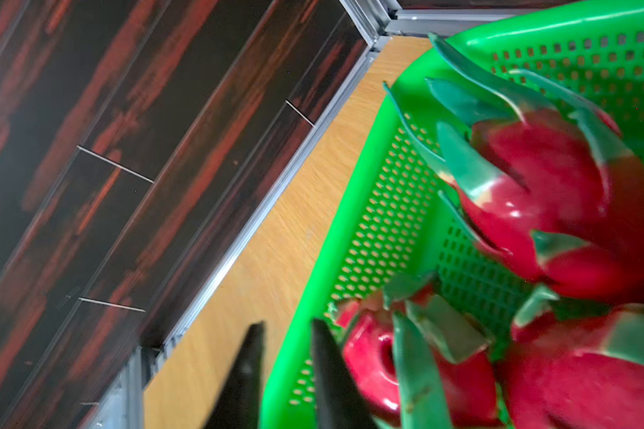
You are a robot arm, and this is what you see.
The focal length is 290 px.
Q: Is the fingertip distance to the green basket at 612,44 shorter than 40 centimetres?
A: yes
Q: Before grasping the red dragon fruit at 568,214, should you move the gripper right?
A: yes
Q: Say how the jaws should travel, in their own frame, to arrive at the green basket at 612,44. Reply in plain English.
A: Using the gripper's own axes, the move from the fingertips to the green basket at 612,44 is 0.203 metres to the right, 0.073 metres up and 0.132 metres forward.
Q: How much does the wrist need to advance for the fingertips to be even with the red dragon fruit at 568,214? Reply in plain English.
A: Looking down the gripper's axis, the fingertips are behind the red dragon fruit at 568,214 by 0.064 metres.
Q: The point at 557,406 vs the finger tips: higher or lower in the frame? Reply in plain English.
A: The point at 557,406 is lower in the frame.
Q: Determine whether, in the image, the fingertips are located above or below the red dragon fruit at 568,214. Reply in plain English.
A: In the image, the fingertips are below the red dragon fruit at 568,214.
